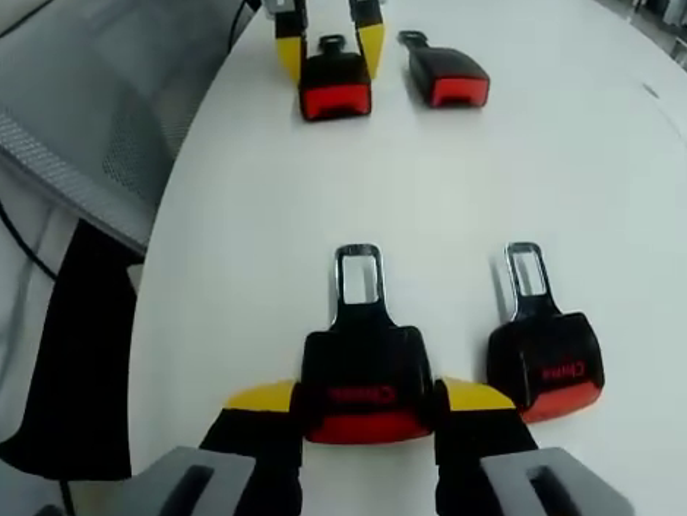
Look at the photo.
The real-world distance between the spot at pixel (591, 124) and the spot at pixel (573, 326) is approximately 10.1 inches.
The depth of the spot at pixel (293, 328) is 5.9 inches.
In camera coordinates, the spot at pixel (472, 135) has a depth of 8.3 inches.
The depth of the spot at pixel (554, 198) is 7.1 inches.
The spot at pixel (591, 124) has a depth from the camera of 8.9 inches.
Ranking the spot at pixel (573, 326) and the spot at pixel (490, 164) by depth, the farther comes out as the spot at pixel (490, 164).
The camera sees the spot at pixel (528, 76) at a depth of 10.3 inches.
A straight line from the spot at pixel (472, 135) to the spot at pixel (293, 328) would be 7.4 inches long.
